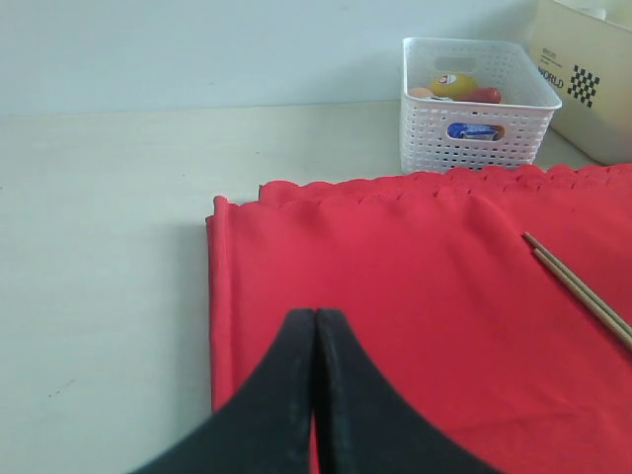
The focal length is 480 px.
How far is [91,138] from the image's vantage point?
0.572 metres

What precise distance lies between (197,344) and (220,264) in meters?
0.062

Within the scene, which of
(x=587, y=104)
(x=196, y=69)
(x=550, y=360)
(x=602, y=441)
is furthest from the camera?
(x=196, y=69)

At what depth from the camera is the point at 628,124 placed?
0.490m

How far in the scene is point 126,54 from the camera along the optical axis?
0.590 metres

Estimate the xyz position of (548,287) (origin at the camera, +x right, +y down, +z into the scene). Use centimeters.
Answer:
(17.7, 5.5, 36.9)

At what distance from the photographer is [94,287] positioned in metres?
0.375

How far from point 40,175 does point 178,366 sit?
0.304 m

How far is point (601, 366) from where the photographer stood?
1.031 ft

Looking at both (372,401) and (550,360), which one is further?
(550,360)

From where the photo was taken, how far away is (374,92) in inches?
26.32

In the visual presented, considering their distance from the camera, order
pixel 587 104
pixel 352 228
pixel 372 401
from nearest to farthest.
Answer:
pixel 372 401
pixel 352 228
pixel 587 104

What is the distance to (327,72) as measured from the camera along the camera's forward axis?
2.104ft

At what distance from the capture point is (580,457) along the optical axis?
0.266 metres

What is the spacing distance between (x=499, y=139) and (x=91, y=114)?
49.3 centimetres

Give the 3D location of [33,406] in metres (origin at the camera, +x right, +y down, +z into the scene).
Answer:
(-0.169, 0.115, 0.295)

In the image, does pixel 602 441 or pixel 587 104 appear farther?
pixel 587 104

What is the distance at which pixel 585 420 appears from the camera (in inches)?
11.18

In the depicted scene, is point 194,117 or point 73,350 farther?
point 194,117

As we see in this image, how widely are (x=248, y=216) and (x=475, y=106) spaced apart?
0.773ft

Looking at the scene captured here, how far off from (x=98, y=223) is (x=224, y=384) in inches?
8.92

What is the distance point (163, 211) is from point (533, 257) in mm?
326

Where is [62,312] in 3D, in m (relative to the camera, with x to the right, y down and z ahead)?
(-0.182, 0.070, 0.355)
